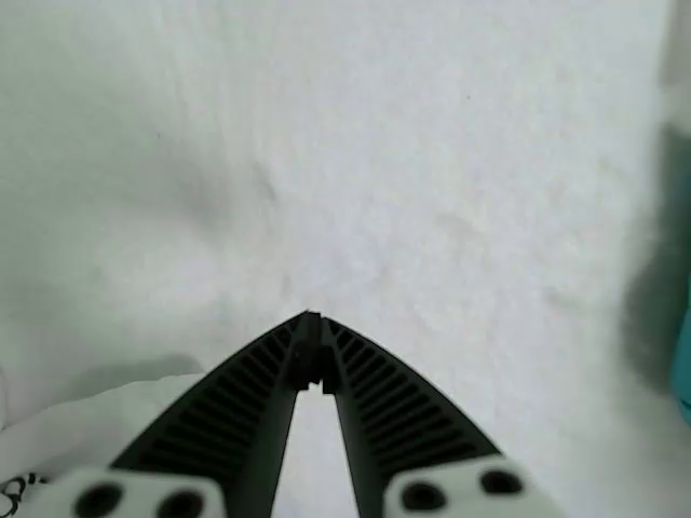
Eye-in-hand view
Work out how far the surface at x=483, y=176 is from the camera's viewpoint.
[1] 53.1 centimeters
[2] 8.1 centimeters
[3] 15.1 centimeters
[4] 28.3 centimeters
3
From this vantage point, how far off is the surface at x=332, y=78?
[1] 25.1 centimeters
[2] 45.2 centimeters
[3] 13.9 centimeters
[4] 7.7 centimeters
3
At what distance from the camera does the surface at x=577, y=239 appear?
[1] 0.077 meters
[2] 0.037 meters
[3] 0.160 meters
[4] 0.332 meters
3
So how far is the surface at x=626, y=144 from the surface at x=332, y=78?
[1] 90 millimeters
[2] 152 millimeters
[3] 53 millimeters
1
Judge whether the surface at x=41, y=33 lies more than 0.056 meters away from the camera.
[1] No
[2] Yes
2
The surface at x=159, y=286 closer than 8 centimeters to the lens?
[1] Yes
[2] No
2
